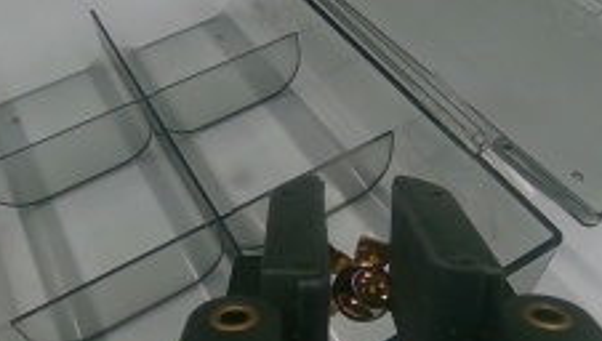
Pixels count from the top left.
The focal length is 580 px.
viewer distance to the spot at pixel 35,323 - 6 in
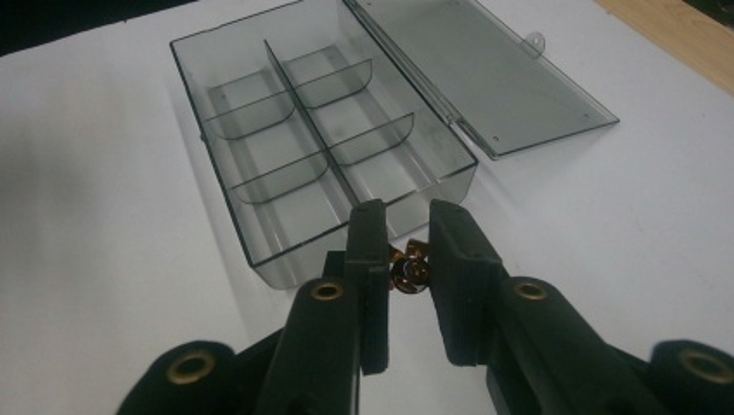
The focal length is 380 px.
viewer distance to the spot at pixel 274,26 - 11 in
